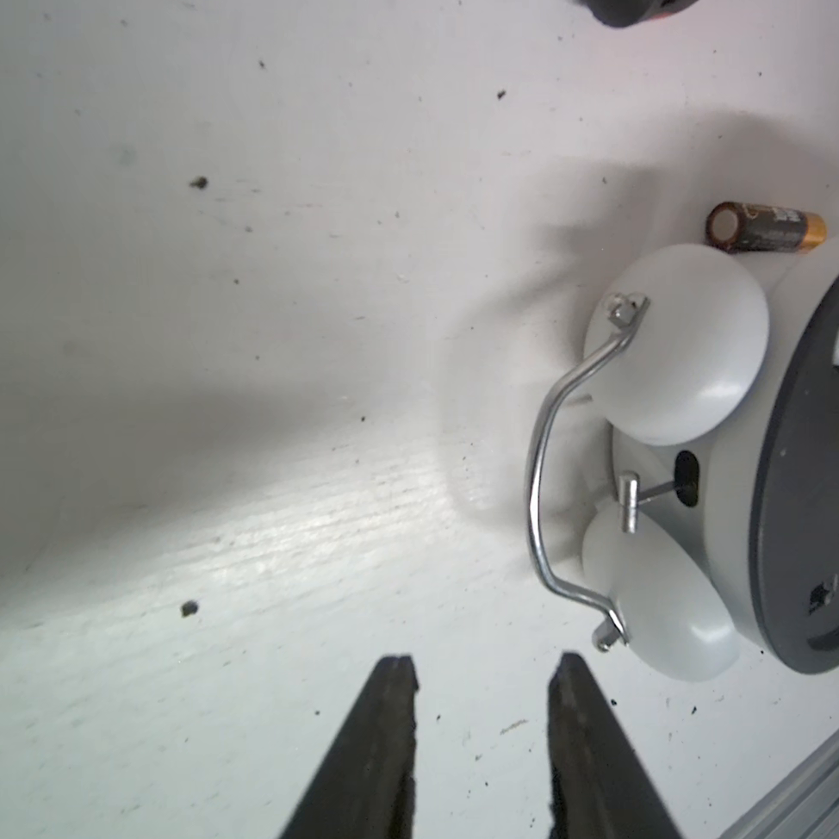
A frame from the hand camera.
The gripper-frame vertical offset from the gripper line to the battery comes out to 4.0 centimeters up.
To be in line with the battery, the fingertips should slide 8.1 centimeters to the right.
